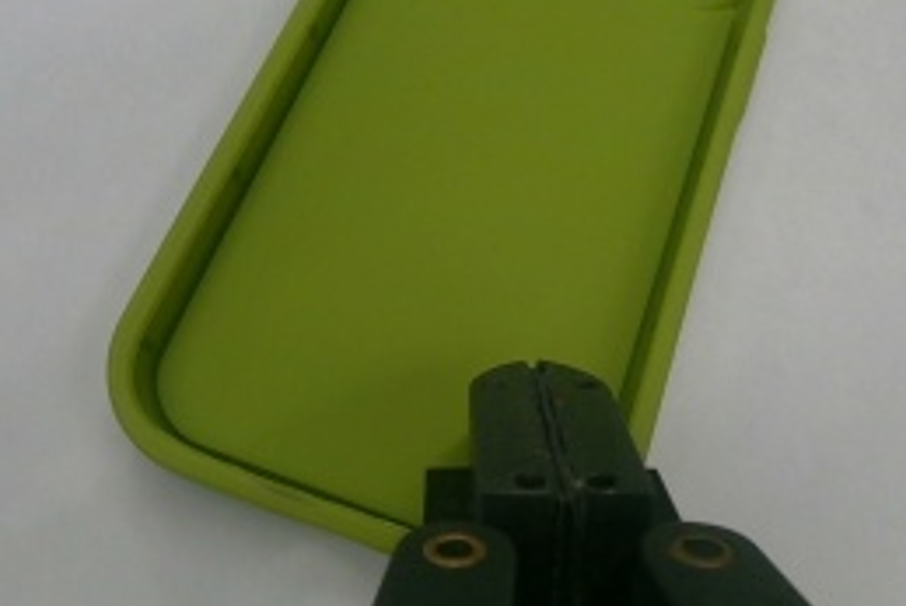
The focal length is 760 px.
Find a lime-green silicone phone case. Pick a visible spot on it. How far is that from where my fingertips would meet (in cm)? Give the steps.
Where the fingertips would meet: at (520, 435), depth ≈ 11.4 cm
Lime-green silicone phone case: at (442, 225), depth ≈ 11.6 cm
Ahead = object depth - fingertip depth = 11.6 - 11.4 = 0.2 cm
Right of the fingertips ≈ -1.2 cm
Down from the fingertips ≈ -3.2 cm
Straight-line distance = √(ahead² + right² + down²) = √(0.2² + (-1.2)² + (-3.2)²) = 3.4 cm
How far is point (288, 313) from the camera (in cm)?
10.7
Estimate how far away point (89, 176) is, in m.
0.125
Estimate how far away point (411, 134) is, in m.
0.122
